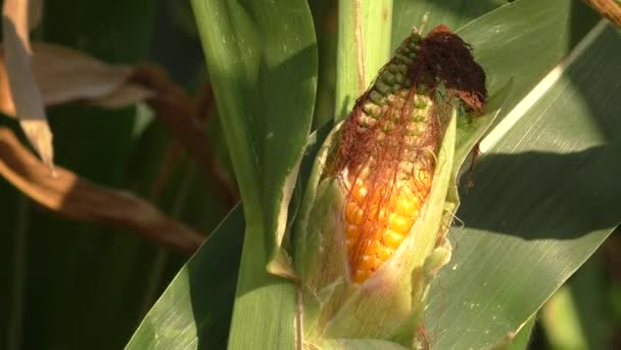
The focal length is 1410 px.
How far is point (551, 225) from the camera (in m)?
0.812
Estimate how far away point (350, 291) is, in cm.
70.7
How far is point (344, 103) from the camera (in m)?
0.738
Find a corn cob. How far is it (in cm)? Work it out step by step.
Pixel: (388, 163)
Edge pixels: (362, 281), (413, 34)
Apparent span = √((413 - 362)² + (281 - 34)²) = 252 px
Actual span ≈ 12.5 cm
Distance = focal length × actual span / apparent span = 1410 × 12.5 / 252 = 69.9 cm
